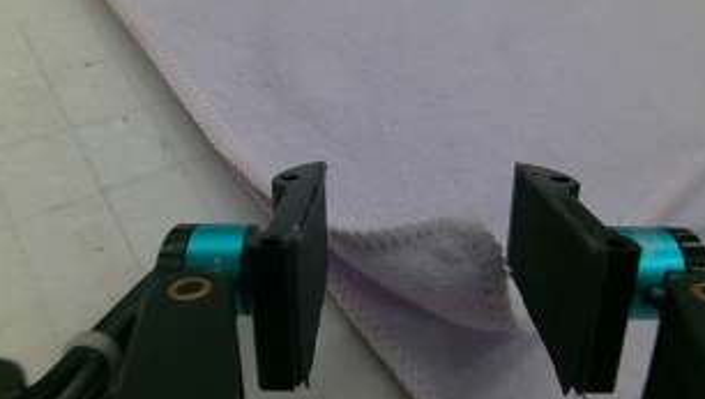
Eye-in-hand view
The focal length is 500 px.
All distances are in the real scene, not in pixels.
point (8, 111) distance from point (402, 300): 115 millimeters
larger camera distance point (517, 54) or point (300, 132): Point (517, 54)
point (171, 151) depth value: 139 millimeters
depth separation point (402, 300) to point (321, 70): 57 millimeters
